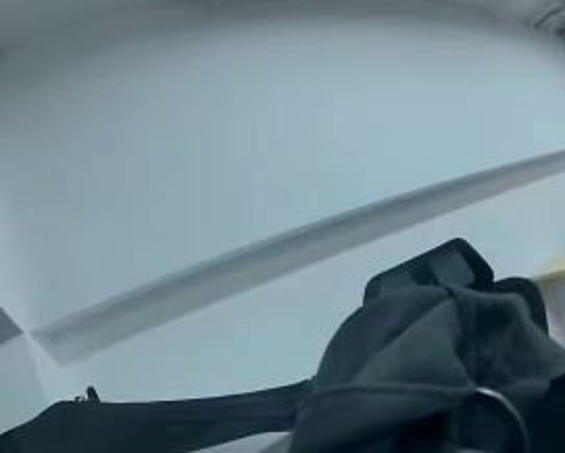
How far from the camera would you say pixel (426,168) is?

1547 mm.

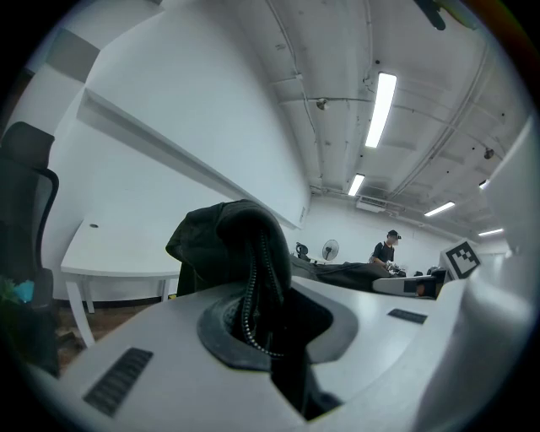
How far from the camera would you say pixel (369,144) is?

1522 mm.

